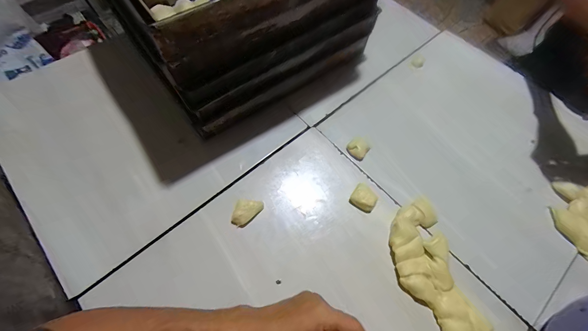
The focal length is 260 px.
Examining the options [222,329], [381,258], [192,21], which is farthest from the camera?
[381,258]

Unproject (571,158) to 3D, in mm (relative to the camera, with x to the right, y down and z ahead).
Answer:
(590, -14, 561)

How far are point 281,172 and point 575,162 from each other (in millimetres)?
621

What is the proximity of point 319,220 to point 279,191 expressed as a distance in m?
0.091

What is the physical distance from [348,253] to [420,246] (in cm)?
12.2

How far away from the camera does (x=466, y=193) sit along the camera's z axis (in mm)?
690

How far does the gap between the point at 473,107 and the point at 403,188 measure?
265mm

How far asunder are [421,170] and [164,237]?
0.643 m

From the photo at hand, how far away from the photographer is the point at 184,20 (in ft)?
1.028

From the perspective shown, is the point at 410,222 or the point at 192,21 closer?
the point at 192,21

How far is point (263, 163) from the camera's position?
1.702 feet

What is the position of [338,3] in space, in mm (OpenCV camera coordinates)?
(81, -292, 476)

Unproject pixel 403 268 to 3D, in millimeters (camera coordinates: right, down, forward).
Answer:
(179, 169, 434)

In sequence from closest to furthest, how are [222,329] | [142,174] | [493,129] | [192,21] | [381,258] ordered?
[222,329]
[192,21]
[381,258]
[142,174]
[493,129]

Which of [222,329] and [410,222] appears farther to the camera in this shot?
[410,222]

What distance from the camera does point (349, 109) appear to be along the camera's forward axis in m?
0.677

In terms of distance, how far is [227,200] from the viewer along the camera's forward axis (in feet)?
1.576

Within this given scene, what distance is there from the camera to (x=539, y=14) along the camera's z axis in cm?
75.1

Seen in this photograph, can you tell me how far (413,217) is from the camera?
0.468m

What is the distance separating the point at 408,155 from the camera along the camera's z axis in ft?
2.389

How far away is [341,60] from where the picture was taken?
24.37 inches

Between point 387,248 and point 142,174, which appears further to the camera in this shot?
point 142,174

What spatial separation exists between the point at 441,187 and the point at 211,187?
600mm
